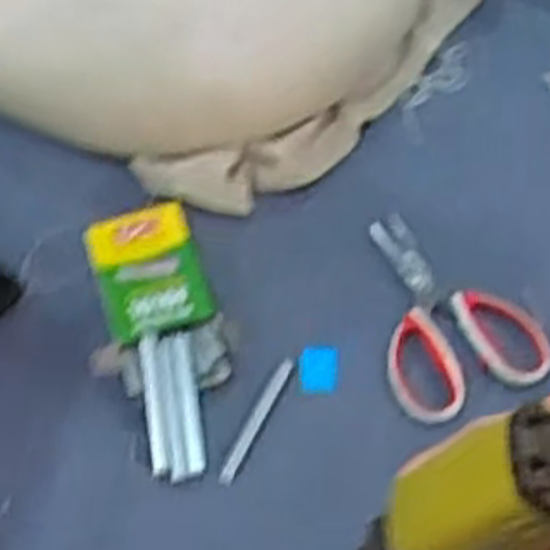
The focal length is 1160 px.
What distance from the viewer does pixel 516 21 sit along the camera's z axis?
1.063m

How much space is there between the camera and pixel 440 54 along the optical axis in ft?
3.434

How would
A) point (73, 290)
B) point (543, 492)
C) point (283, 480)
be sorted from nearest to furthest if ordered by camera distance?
1. point (543, 492)
2. point (283, 480)
3. point (73, 290)

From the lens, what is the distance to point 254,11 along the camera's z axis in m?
1.019

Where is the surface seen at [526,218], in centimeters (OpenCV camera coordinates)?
(20.7, -4.7, 94.8)

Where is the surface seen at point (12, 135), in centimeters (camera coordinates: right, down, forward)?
(-22.2, -11.9, 99.2)

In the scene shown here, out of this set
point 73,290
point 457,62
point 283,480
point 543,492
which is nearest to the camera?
point 543,492

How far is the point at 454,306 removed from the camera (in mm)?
895

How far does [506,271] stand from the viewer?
3.010 ft

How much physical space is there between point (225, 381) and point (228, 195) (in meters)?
0.168

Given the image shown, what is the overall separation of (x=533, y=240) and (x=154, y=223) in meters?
0.306

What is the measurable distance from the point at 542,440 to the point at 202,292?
0.448m

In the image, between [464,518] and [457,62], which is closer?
[464,518]

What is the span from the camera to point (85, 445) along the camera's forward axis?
849mm

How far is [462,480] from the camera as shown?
1.618 feet

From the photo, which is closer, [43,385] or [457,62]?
[43,385]

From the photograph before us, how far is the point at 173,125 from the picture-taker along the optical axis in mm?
1129

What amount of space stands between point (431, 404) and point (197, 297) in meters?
0.189

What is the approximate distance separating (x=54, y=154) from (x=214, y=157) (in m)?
0.139

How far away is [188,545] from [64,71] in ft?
1.525

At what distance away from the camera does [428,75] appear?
103.7 cm

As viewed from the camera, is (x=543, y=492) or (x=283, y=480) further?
(x=283, y=480)

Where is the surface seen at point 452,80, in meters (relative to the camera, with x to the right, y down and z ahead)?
(0.160, -0.175, 1.030)
